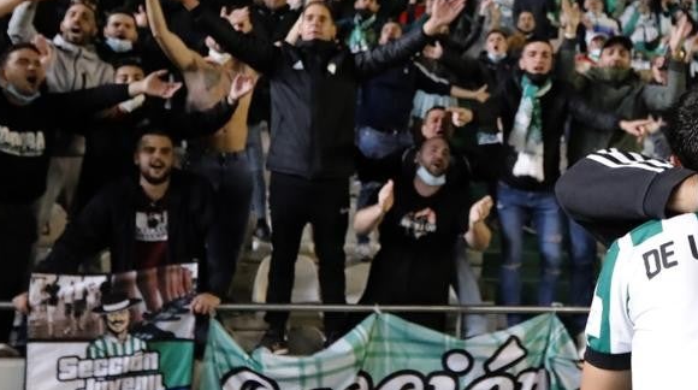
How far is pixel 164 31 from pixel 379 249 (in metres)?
1.99

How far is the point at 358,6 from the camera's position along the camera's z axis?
28.9 ft

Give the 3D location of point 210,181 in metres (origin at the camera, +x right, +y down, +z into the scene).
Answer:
(-0.83, -0.09, 5.89)

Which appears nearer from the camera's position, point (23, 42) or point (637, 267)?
point (637, 267)

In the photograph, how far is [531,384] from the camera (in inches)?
211

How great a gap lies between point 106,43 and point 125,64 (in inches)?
11.3

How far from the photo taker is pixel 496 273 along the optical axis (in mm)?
8151

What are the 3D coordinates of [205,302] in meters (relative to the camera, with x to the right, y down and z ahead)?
(-0.73, 0.56, 5.08)

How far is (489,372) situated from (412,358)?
0.47m

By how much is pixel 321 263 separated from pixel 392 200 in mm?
582

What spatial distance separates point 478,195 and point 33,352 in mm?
2916

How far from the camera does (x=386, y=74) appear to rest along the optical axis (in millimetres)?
7312

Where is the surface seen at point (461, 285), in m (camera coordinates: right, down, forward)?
(0.78, 0.62, 6.38)

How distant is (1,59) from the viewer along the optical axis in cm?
567

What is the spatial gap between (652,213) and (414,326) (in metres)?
3.57

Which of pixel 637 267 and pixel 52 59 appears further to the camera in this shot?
pixel 52 59

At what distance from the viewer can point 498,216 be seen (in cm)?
687

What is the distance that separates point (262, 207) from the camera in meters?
7.39

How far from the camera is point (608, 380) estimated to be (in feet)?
5.84

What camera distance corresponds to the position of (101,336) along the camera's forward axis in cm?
491
